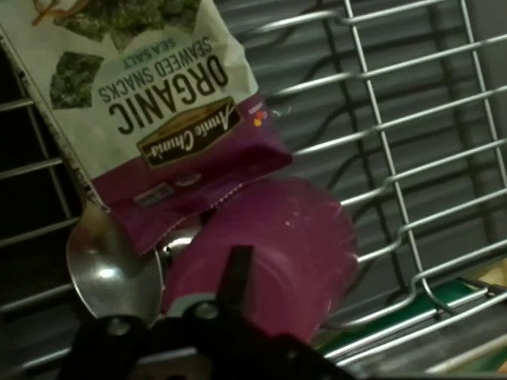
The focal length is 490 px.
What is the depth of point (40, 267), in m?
0.247
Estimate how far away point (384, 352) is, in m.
0.262
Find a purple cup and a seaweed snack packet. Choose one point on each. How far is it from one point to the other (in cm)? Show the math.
Purple cup: pixel (284, 217), depth ≈ 19.8 cm
Seaweed snack packet: pixel (125, 52), depth ≈ 20.7 cm
Offset in the image plane ≈ 9.6 cm
Depth offset = 20.7 - 19.8 = 0.9 cm
Total distance = sqrt(offset in the image plane^2 + depth offset^2) = sqrt(9.6^2 + 0.9^2) = 9.6 cm
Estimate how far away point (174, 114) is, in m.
0.212
